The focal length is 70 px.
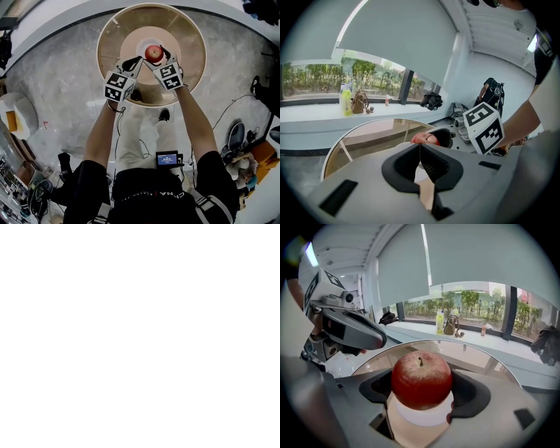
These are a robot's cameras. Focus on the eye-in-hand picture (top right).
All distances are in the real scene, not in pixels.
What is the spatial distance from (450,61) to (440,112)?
4.667 feet

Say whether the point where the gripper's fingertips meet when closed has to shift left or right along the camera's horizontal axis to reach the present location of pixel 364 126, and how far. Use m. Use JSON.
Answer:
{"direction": "left", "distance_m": 0.304}

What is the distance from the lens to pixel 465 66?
1.818 meters

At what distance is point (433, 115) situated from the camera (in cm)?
141.8

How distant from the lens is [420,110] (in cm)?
108.9

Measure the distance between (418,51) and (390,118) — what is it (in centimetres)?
98.4

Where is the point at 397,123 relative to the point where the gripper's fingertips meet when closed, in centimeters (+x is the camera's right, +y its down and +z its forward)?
(-16.2, 2.6, 32.3)

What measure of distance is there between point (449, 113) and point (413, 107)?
187.6 centimetres

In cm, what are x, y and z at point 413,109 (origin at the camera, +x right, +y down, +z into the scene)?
(-11.4, -4.4, 102.5)

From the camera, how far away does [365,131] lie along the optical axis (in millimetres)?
266

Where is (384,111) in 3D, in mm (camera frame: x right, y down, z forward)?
(-385, -7, 653)

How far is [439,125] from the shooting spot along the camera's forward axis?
1.817 metres

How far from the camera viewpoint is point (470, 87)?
2086mm

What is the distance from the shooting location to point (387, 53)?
525mm

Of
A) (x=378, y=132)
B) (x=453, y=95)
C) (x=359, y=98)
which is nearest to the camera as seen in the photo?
(x=378, y=132)

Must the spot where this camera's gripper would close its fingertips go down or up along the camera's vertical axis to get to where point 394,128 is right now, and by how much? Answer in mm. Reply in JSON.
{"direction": "down", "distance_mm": 48}

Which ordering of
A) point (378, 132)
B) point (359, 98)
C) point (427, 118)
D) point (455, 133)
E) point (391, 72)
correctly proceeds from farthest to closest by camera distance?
point (427, 118) > point (391, 72) > point (359, 98) > point (378, 132) > point (455, 133)

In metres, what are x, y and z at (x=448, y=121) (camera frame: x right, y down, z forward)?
(1.067, 0.354, 2.345)

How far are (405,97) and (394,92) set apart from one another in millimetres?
201

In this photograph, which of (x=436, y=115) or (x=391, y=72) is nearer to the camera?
(x=391, y=72)

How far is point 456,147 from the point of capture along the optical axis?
0.126 meters

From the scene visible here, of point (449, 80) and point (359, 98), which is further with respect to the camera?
point (449, 80)

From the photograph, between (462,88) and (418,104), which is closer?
(418,104)

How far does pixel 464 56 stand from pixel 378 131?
2.570 metres

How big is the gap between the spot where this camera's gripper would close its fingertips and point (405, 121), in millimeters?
396

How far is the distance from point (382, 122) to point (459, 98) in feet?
8.925

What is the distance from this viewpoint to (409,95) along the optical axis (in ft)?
4.121
